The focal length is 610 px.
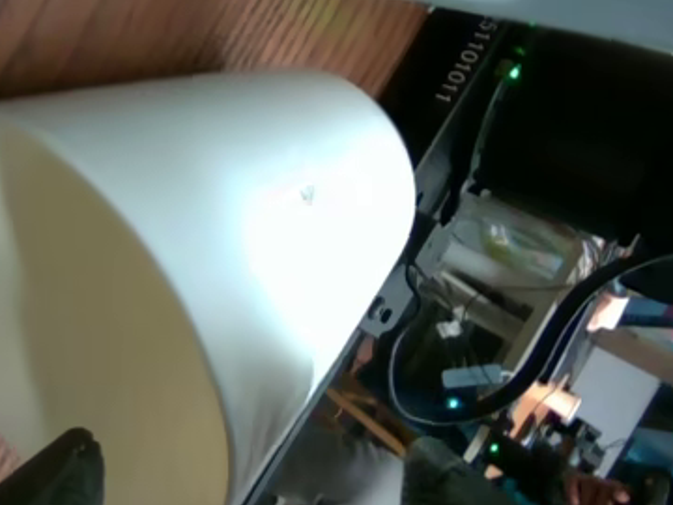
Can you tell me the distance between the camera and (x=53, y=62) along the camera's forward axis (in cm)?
10.7

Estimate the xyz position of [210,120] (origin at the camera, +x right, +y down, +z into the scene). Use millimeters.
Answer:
(-22, -22, 101)

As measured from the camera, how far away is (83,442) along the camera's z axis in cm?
8.4

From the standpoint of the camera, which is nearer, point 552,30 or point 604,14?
point 604,14

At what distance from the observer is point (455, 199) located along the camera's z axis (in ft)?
0.744

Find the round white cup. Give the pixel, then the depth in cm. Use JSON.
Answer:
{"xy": [217, 225], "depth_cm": 8.9}

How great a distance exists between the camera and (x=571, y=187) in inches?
8.16

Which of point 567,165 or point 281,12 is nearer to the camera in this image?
point 281,12

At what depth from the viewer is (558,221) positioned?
0.711 ft

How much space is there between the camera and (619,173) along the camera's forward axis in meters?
0.199

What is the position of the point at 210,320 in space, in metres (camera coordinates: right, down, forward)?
(-0.018, 0.010, 0.084)

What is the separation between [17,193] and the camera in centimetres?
9.1

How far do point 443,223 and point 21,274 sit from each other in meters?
0.158

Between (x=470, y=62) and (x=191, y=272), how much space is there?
0.506 feet

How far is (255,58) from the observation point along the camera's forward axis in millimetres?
153

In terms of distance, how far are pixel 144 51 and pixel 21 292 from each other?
0.183 ft

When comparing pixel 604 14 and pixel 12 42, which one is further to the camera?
pixel 12 42

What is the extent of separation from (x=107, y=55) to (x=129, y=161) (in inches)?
1.73
